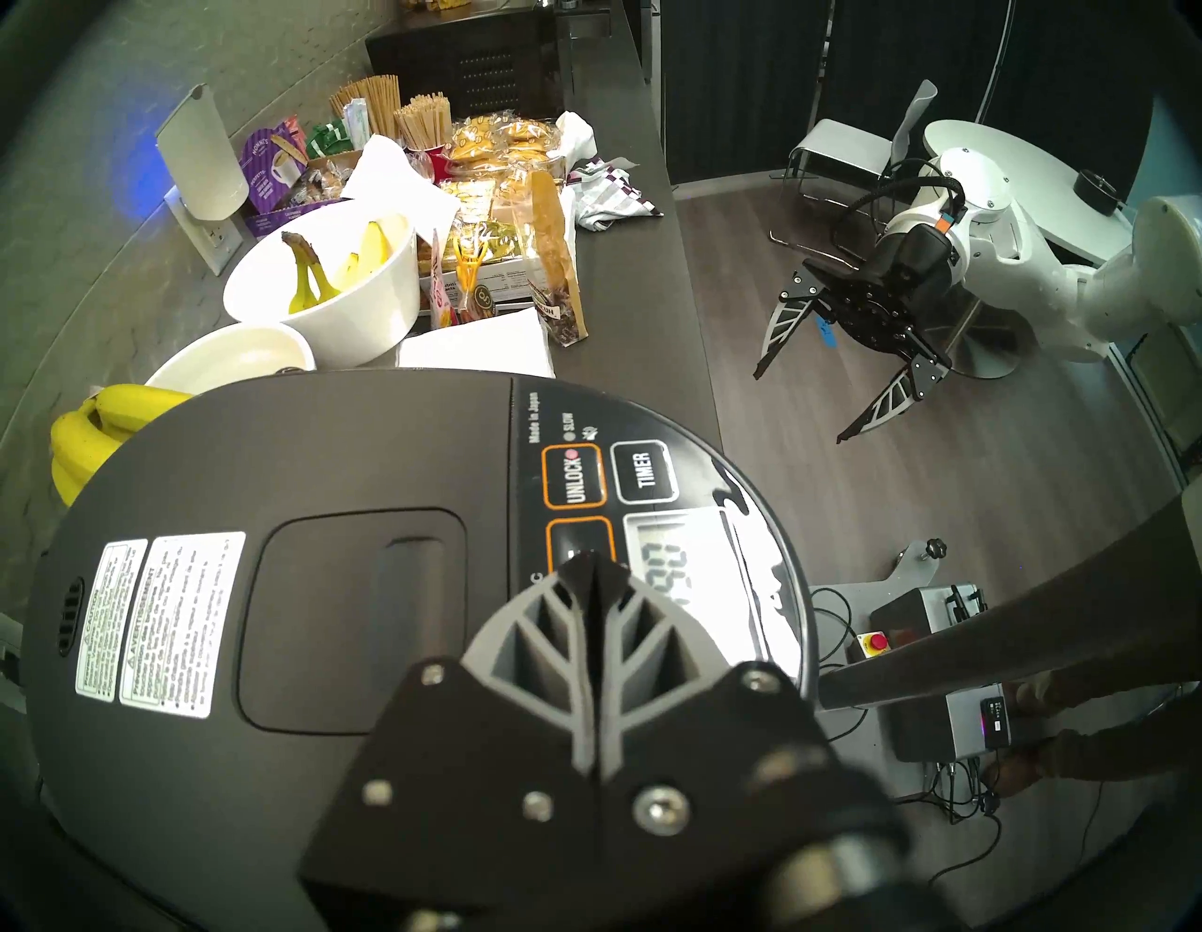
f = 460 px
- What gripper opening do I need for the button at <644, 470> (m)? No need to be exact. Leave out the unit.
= 0.02
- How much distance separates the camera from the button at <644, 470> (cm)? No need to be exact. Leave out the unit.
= 14
